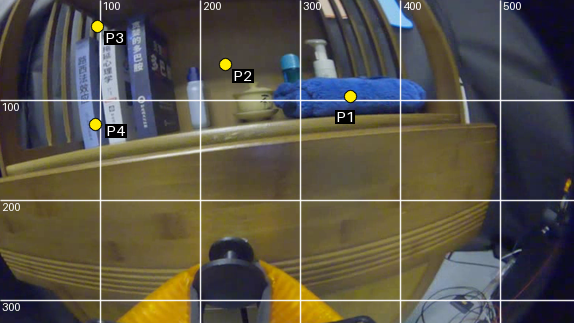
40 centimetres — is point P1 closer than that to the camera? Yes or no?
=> Yes.
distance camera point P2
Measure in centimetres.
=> 51.1
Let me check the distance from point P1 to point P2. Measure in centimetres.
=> 37.5
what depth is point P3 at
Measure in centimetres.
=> 33.4
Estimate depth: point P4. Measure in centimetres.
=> 31.5
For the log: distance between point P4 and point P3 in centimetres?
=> 31.0
